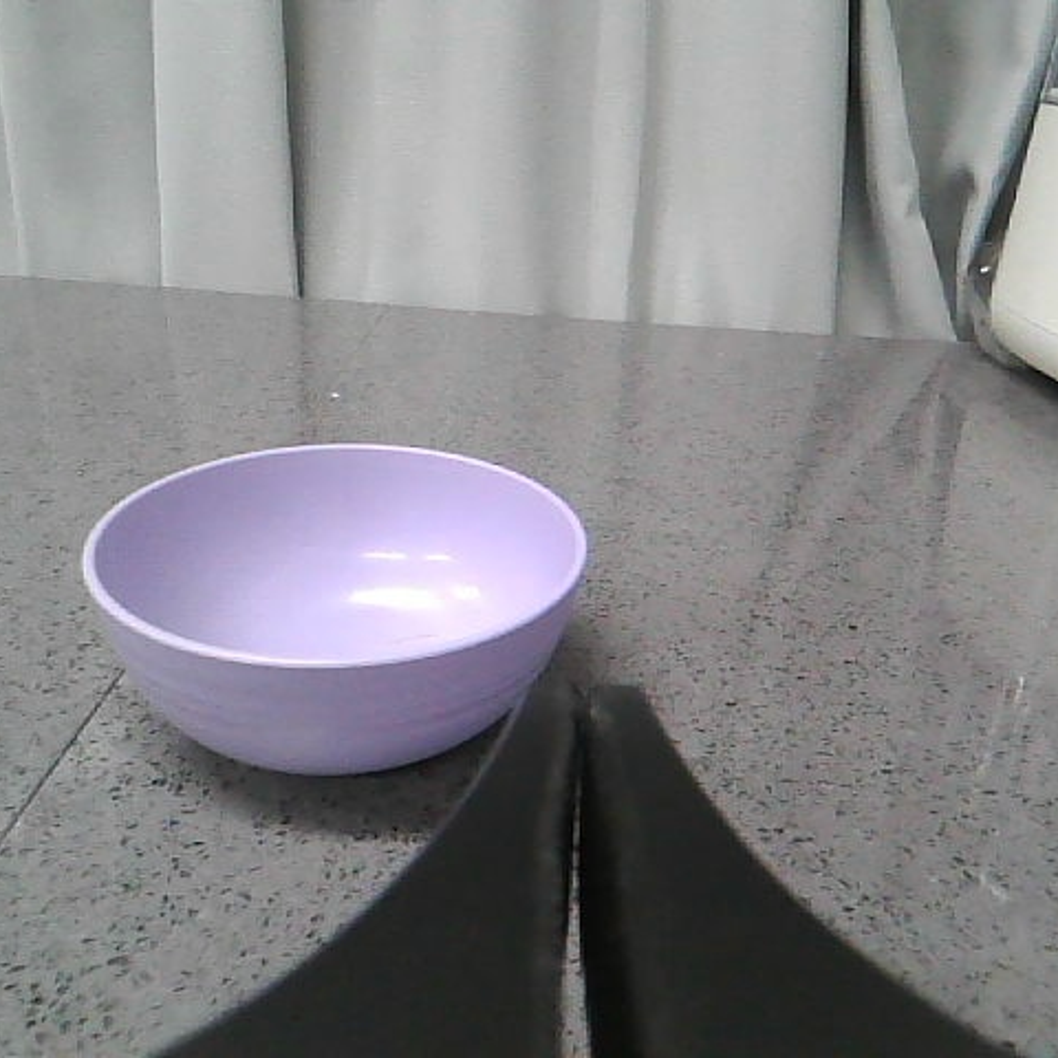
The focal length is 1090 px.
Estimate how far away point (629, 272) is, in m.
0.770
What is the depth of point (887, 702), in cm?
34.8
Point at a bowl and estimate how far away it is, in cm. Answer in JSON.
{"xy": [325, 607], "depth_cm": 34.3}
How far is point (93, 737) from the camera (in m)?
0.305
